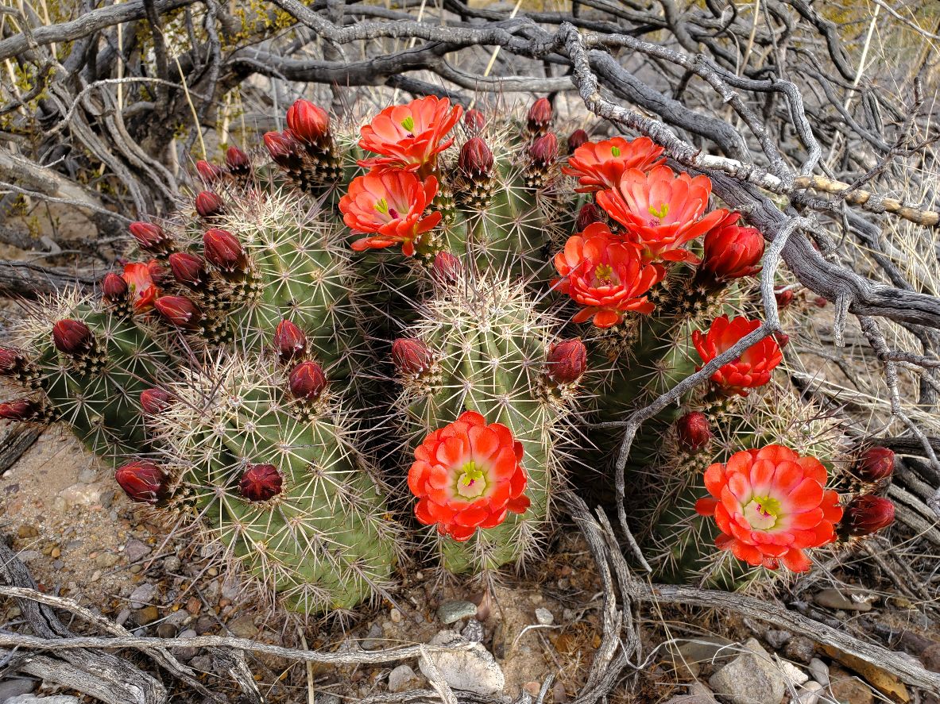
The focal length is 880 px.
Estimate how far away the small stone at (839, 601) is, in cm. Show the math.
Opposite edges: (813, 595), (871, 607)
Physical span ≈ 3.4 cm
Span in the image = sqrt((871 - 813)^2 + (607 - 595)^2) = 59 px
Distance from the camera = focal length * physical span / span in the image = 880 * 3.4 / 59 = 50.7 cm
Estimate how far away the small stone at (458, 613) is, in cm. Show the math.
Opposite edges: (437, 617), (475, 605)
Physical span ≈ 2.1 cm
Span in the image = sqrt((475 - 437)^2 + (617 - 605)^2) = 40 px
Distance from the camera = focal length * physical span / span in the image = 880 * 2.1 / 40 = 46.2 cm
